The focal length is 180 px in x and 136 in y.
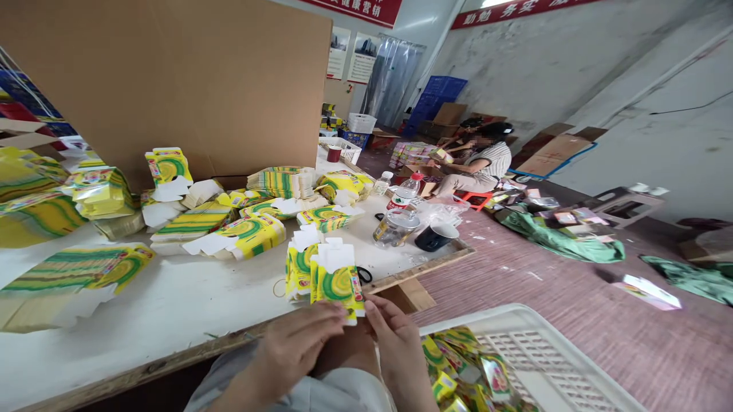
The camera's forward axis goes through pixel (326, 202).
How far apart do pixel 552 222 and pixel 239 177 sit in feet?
8.863

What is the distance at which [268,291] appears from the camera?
38.0 cm

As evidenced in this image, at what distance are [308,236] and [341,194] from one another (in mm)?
229

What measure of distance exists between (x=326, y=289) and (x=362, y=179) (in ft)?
1.867

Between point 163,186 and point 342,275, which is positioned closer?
point 342,275

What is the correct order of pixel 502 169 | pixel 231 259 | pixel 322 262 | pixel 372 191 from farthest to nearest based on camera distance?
pixel 502 169
pixel 372 191
pixel 231 259
pixel 322 262

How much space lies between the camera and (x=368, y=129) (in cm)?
275.3

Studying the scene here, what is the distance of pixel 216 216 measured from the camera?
0.460 metres

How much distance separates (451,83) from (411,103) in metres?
1.369

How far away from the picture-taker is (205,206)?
19.62 inches

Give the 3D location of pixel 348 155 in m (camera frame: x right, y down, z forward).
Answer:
(0.178, -0.522, 1.475)

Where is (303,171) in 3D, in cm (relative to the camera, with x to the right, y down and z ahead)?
(-7.4, -13.4, 55.8)

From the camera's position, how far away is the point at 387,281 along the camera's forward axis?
40.9 cm

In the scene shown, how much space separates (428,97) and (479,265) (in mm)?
4493

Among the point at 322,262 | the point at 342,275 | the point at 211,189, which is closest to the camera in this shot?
the point at 342,275

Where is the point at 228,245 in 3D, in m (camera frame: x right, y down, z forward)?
(-0.206, 0.118, 0.371)

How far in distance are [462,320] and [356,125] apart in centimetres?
306.0

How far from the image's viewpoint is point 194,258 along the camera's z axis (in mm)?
440

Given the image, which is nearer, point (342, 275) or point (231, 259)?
point (342, 275)

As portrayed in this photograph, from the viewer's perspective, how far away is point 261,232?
0.414 meters

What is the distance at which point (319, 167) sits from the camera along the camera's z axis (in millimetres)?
1038

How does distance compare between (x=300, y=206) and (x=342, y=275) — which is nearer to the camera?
(x=342, y=275)

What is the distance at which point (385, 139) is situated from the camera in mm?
3445
